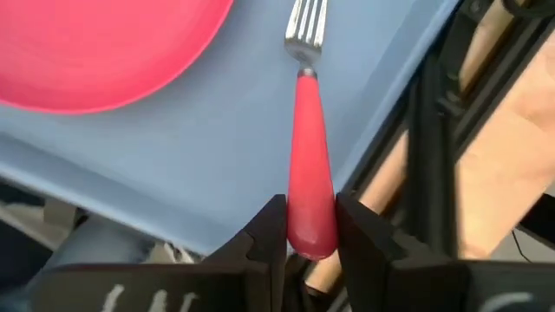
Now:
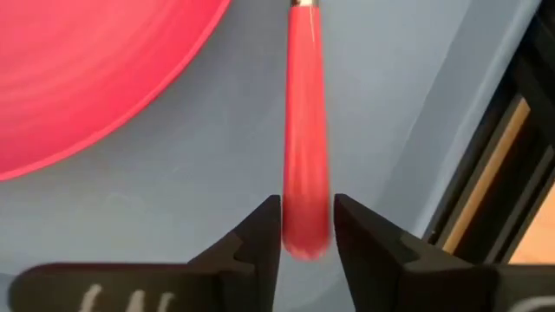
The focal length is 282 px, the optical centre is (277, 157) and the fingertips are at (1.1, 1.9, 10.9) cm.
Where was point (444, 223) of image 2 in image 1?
[362, 179]
